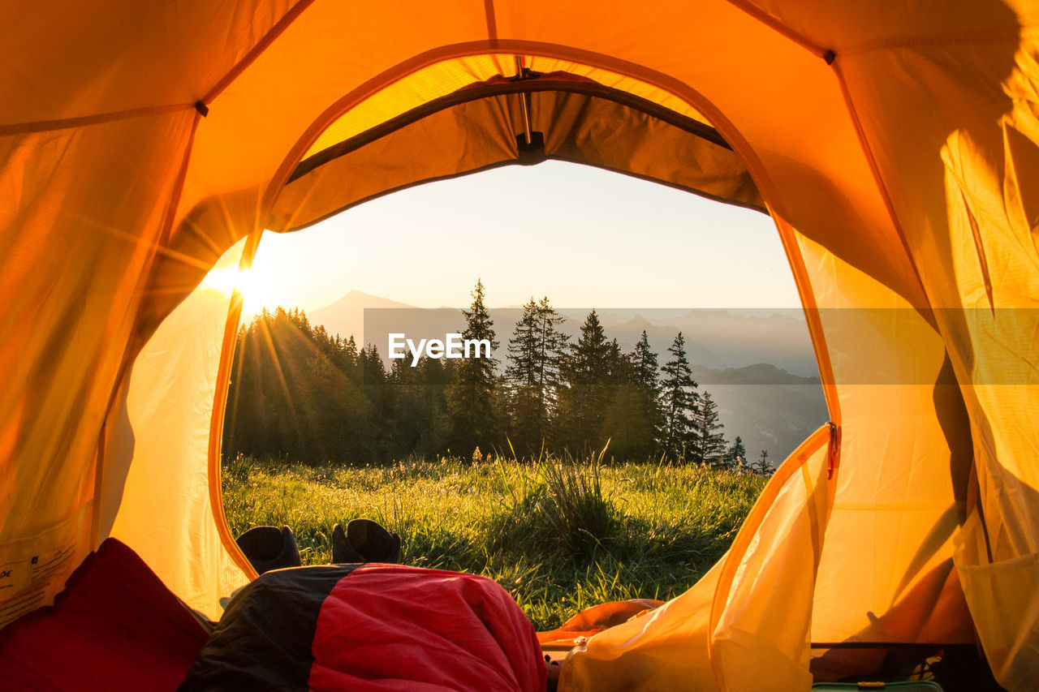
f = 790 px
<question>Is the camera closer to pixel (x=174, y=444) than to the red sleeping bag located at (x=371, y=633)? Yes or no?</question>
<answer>No.</answer>
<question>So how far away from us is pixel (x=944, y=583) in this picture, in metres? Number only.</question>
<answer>1.77</answer>
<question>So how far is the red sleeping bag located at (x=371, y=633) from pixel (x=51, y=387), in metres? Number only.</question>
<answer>0.75</answer>
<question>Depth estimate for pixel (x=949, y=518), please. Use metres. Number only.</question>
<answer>1.74</answer>
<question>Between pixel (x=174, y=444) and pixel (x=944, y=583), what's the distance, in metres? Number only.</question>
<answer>1.85</answer>
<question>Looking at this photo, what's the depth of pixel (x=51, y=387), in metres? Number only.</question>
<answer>1.46</answer>
